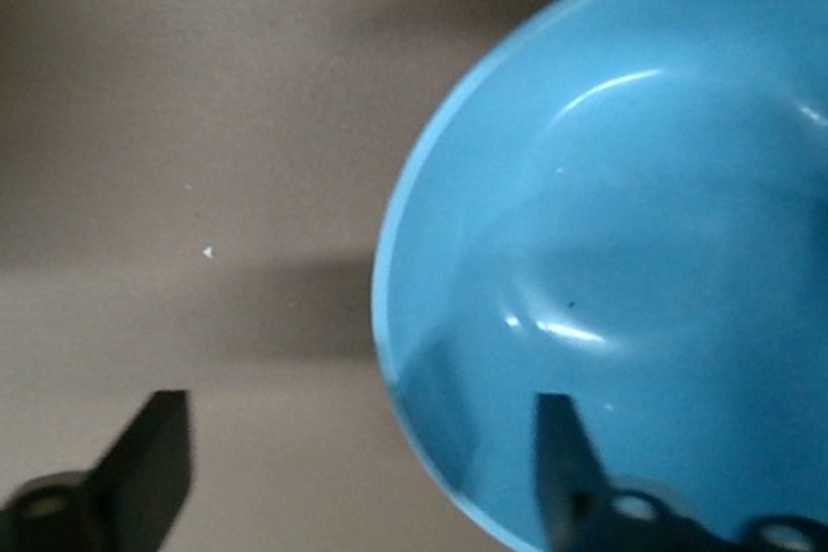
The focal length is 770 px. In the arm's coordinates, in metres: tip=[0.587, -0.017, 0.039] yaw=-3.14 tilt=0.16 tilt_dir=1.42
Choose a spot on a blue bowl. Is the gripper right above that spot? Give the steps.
Blue bowl: at (720, 206)
Spot straight below the gripper: (374, 351)
Gap right in the picture ≈ 0.087 m
Gap up in the picture ≈ 0.043 m
Picture right, in the arm's axes = (cos(yaw), sin(yaw)) = (cos(-3.14), sin(-3.14)) = (-1.000, -0.002)
Picture up, in the arm's axes = (-sin(yaw), cos(yaw)) = (0.002, -1.000)
Move = gap right × picture right + gap up × picture up = 0.087 × (-1.000, -0.002) + 0.043 × (0.002, -1.000) = (-0.087, -0.043) m
Goal = tip + move = (0.587, -0.017) + (-0.087, -0.043) = (0.500, -0.060) m
Distance to move = √((-0.087)² + (-0.043)²) = 0.097 m
Lined up (within 0.02 m)? 0.097 ≥ 0.02, so no
